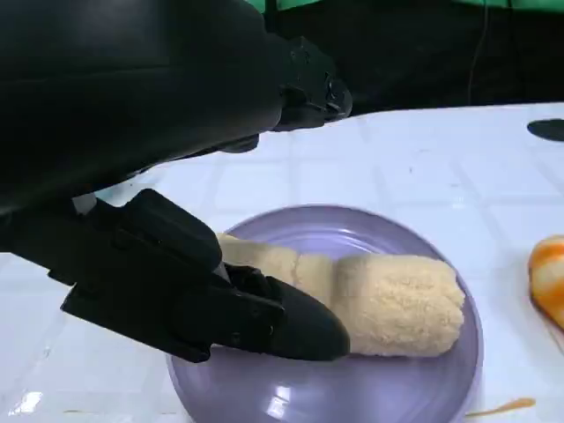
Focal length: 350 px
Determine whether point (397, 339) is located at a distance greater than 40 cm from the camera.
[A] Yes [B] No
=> B
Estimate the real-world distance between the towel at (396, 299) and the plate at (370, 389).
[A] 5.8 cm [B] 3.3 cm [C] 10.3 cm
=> A
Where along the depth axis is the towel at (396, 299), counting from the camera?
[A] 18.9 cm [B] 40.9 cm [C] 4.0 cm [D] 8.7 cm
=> A
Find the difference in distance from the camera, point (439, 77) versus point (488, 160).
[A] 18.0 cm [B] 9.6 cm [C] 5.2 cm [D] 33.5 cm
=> D
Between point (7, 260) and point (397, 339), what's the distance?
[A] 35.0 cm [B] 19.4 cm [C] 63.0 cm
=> A
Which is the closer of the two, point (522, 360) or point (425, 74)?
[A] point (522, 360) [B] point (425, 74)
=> A
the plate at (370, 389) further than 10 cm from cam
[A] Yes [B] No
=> A
